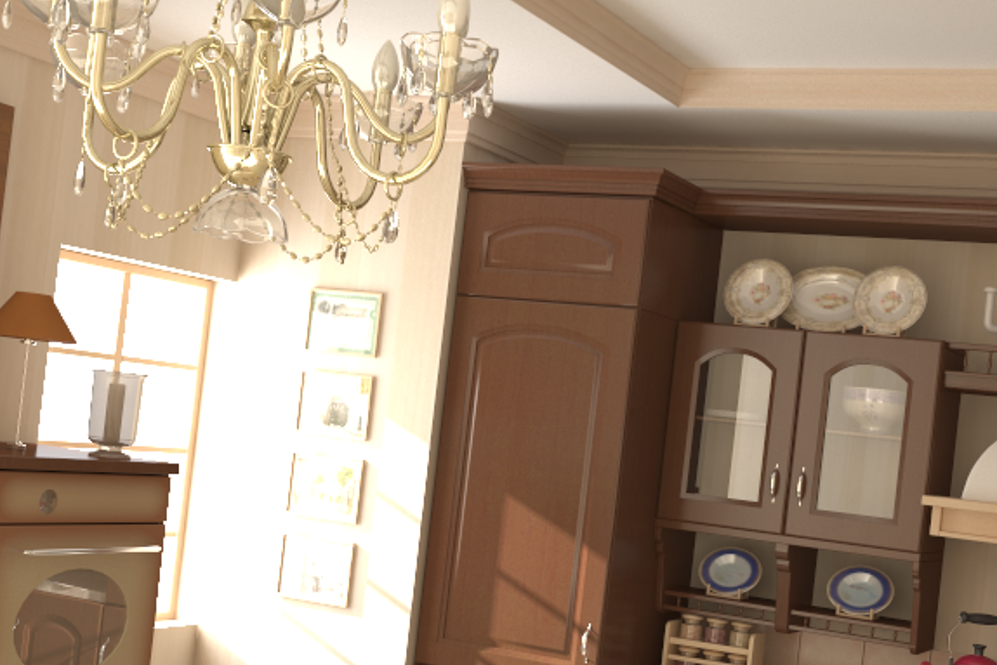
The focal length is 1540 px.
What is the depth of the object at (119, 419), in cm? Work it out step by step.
Edges: (119, 371), (111, 458)
True span: about 22.4 cm
Apparent span = sqrt((119 - 111)^2 + (458 - 371)^2) = 87 px
Distance from the camera = focal length * true span / apparent span = 1540 * 22.4 / 87 = 396.5 cm
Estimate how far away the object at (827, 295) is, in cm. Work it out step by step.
Edges: (783, 316), (857, 316)
True span: about 22.4 cm
Apparent span = 857 - 783 = 74 px
Distance from the camera = focal length * true span / apparent span = 1540 * 22.4 / 74 = 466.2 cm
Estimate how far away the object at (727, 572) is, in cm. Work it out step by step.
Edges: (699, 573), (761, 573)
True span: about 19.0 cm
Apparent span = 761 - 699 = 62 px
Distance from the camera = focal length * true span / apparent span = 1540 * 19.0 / 62 = 471.9 cm
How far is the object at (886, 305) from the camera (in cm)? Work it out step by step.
Edges: (854, 300), (927, 300)
True span: about 21.2 cm
Apparent span = 927 - 854 = 73 px
Distance from the camera = focal length * true span / apparent span = 1540 * 21.2 / 73 = 447.2 cm
